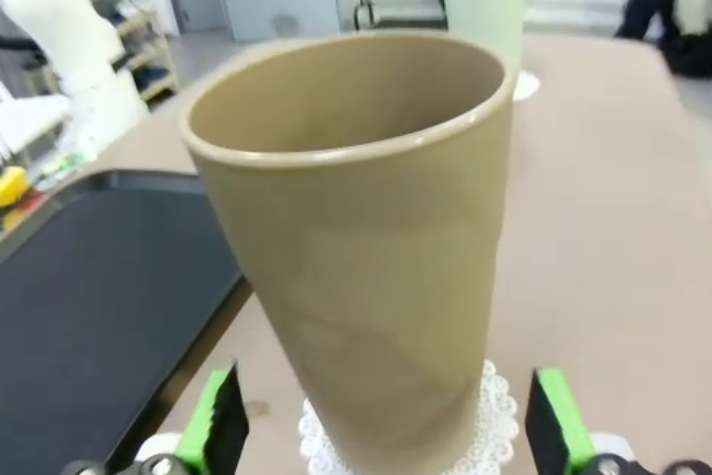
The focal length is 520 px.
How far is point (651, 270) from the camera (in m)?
0.27
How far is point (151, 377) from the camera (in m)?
0.26
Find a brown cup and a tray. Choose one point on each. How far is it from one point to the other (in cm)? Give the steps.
Brown cup: at (348, 151), depth ~ 9.6 cm
Tray: at (42, 364), depth ~ 27.3 cm
Offset across the image ~ 22.2 cm
Depth offset = 27.3 - 9.6 = 17.7 cm
Straight-line distance = sqrt(offset across the image**2 + depth offset**2) = sqrt(22.2**2 + 17.7**2) = 28.4 cm
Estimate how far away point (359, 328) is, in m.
0.13
